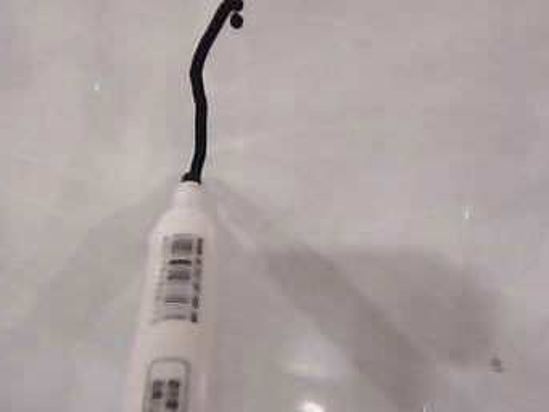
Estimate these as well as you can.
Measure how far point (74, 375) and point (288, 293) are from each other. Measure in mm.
67
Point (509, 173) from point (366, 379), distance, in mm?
61
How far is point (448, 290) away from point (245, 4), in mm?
79
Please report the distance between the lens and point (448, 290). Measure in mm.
172
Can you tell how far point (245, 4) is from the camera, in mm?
157
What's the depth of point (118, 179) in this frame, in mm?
176
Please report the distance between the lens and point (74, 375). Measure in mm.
199
